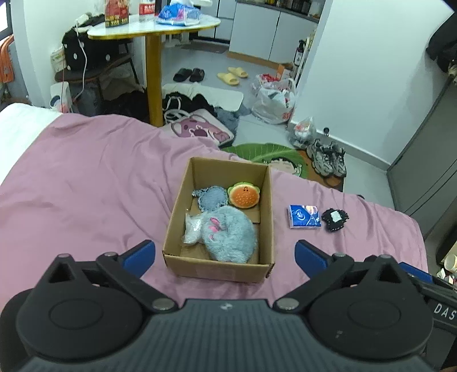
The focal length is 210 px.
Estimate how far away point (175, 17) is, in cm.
51.7
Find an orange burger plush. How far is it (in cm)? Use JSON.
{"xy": [244, 195], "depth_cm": 40.6}
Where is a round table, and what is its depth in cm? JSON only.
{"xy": [154, 29], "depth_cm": 49.7}
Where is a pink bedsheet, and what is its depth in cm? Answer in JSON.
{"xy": [85, 185], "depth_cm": 41.8}
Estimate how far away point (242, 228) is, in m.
0.31
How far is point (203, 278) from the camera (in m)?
0.33
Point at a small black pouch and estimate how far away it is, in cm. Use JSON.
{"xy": [335, 219], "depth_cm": 42.6}
